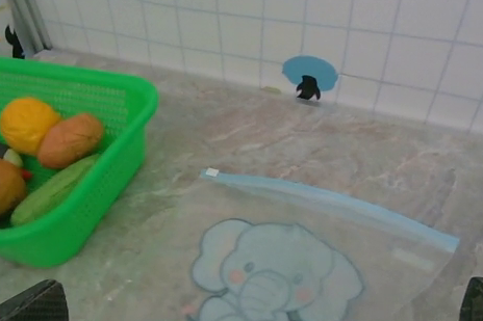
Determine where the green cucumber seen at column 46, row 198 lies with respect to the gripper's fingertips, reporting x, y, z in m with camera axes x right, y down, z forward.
(-0.228, 0.015, 0.343)

